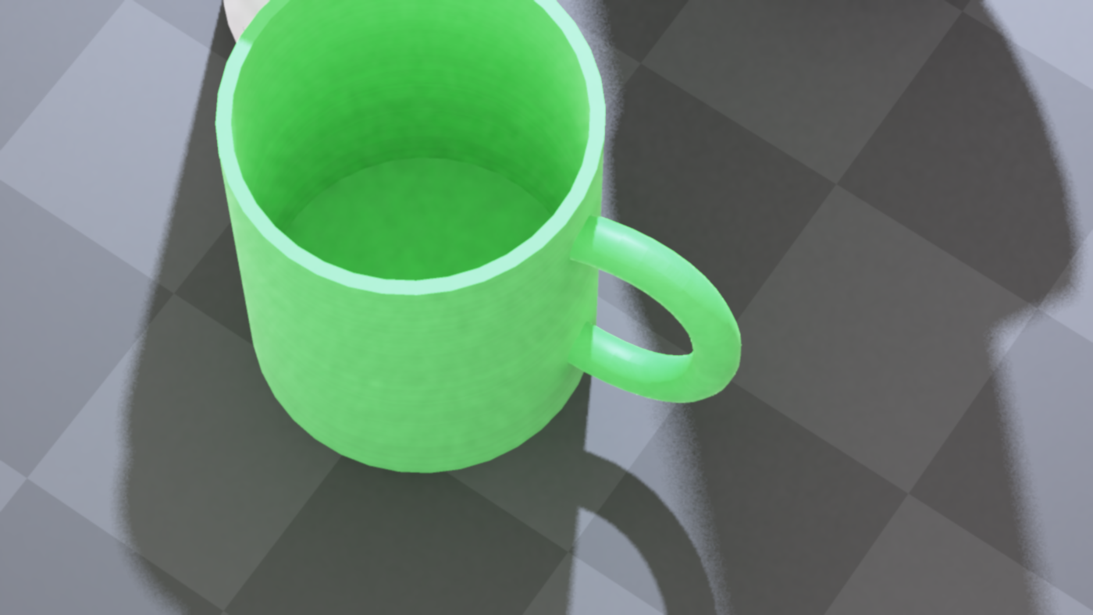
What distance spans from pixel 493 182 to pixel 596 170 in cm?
10.6

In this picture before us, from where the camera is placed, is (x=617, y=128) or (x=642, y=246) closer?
(x=642, y=246)

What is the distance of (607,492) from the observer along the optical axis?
32.53 inches

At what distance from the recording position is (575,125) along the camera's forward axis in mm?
785

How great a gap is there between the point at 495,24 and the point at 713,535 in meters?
0.12

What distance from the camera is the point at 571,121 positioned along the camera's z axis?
0.79 m

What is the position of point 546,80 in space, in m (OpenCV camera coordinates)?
(0.000, -0.048, 0.789)

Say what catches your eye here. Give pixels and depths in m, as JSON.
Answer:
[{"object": "mug", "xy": [436, 193], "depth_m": 0.850}]

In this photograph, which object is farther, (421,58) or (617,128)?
(617,128)

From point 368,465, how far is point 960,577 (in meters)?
0.13

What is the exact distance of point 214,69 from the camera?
86.6 cm

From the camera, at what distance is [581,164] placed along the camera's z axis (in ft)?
2.60

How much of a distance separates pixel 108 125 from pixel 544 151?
0.352 ft

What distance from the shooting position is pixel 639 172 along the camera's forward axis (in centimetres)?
85.6

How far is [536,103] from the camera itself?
2.636 ft

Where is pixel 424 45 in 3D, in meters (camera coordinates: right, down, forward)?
(-0.026, -0.056, 0.801)

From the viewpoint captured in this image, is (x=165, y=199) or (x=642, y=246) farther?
(x=165, y=199)

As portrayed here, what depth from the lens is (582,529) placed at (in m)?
0.82
